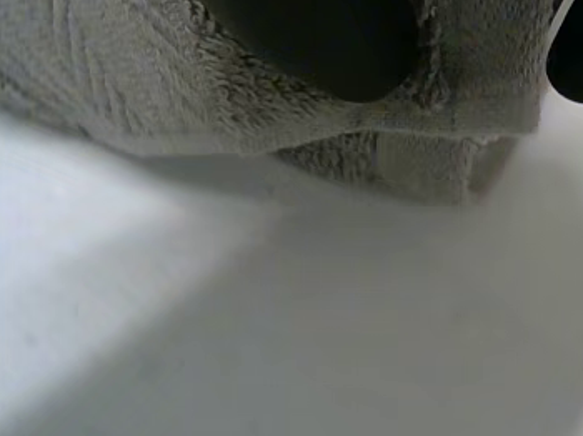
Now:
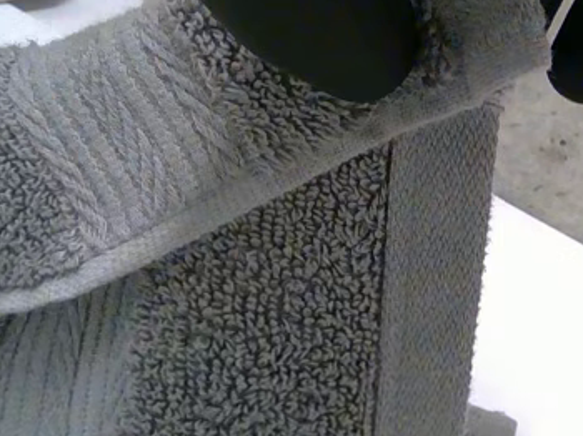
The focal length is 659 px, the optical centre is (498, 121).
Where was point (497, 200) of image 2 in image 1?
out of view
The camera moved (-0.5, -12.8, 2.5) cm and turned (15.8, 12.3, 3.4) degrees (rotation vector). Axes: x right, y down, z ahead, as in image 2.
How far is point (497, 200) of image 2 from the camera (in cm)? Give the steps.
In image 1: out of view, so can't triangulate
Estimated depth ≈ 63.5 cm
